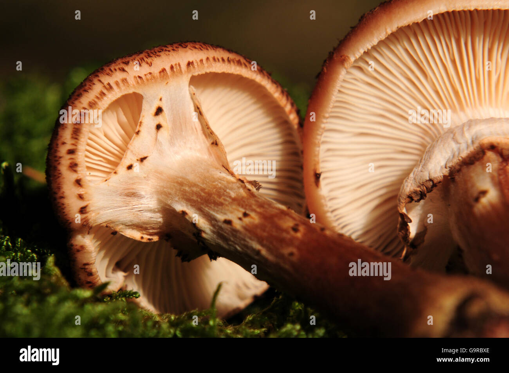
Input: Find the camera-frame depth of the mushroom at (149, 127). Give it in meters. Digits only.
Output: 0.098
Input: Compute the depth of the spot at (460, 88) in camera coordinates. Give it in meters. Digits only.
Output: 0.104
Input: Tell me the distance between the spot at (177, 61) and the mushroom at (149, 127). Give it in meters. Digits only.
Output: 0.013
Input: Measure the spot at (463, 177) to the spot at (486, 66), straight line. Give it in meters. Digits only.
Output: 0.024
